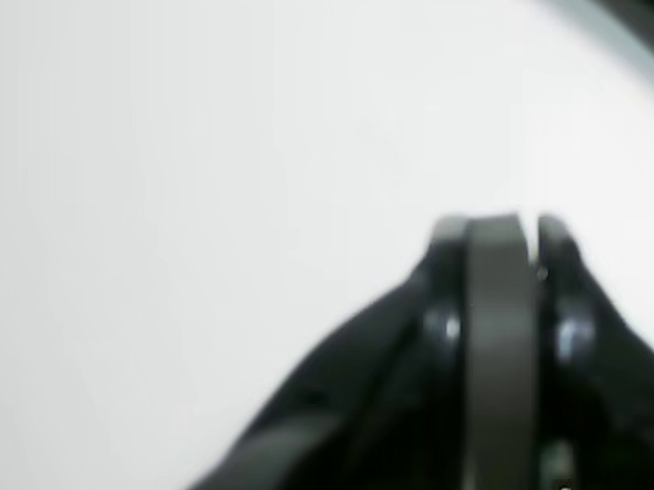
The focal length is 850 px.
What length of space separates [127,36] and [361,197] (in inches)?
3.44

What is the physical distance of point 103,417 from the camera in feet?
0.744

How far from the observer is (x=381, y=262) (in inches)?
8.36

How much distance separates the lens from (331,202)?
0.221m

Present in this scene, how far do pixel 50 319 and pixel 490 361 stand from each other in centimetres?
17.3

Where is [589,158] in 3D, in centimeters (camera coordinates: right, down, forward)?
(6.3, -2.1, 19.7)

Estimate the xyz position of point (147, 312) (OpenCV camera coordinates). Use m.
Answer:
(-0.044, 0.018, 0.231)

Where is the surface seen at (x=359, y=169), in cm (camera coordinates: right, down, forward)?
(1.0, -1.9, 22.0)

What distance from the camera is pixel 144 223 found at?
23.9cm

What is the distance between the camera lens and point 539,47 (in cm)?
20.9

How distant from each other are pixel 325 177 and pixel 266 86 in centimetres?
3.2

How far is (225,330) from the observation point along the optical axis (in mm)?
222

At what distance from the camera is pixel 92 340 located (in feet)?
0.769

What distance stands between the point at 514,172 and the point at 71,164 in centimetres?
12.4

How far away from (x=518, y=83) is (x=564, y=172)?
0.026 m

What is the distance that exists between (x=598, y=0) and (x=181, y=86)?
115 millimetres

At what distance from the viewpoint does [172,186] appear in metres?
0.239

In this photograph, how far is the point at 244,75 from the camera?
24.0 cm
